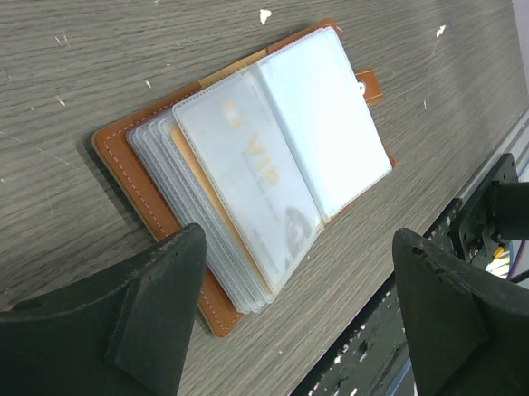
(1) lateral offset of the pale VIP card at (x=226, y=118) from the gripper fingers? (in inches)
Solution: 1.2 left
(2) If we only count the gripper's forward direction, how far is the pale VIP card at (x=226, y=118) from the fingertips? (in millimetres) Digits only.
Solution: 47
